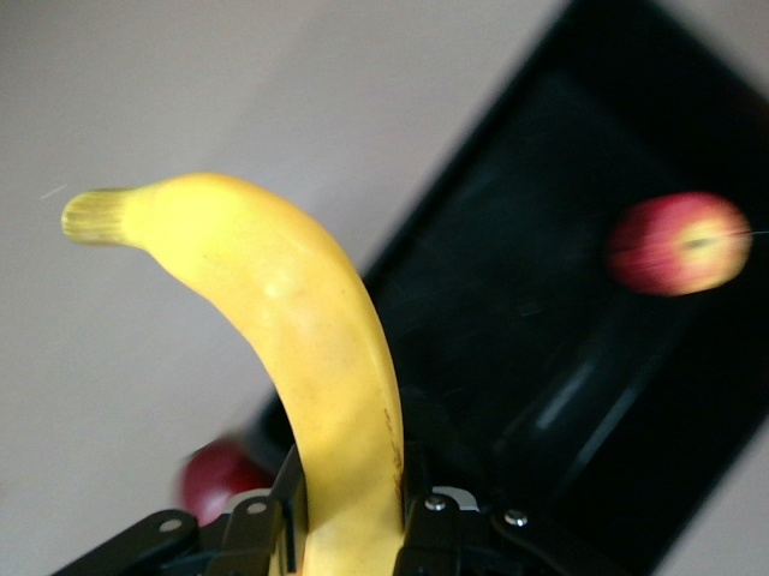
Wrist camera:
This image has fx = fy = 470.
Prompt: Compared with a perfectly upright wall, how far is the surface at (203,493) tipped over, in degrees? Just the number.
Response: 68

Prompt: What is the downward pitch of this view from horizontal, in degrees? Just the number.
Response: 85

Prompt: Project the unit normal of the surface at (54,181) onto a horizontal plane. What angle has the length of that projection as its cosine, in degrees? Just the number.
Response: 90

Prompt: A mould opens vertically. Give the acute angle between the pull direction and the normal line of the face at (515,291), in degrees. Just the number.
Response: 1

